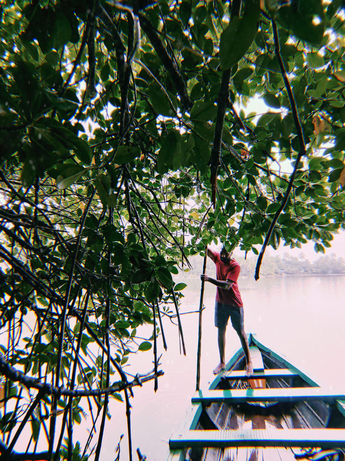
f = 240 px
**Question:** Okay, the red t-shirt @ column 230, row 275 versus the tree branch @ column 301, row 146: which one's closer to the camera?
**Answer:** The tree branch.

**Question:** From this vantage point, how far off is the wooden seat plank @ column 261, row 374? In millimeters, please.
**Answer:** 3006 mm.

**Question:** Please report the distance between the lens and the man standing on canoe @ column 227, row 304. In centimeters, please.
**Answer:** 333.3 cm.

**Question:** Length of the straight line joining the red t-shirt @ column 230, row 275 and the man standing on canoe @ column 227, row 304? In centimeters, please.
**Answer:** 44.4 cm.

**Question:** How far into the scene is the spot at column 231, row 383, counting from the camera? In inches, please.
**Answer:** 119.0 in.

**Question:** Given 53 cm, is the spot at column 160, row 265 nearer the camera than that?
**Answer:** No.

